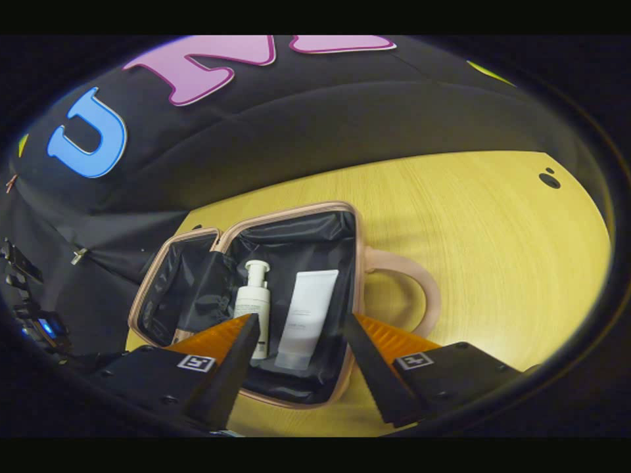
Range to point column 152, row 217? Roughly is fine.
47 centimeters
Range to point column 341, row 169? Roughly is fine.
39 centimeters
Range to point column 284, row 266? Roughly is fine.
27 centimeters
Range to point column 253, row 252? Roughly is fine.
31 centimeters
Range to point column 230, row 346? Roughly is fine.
8 centimeters
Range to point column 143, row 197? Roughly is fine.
40 centimeters
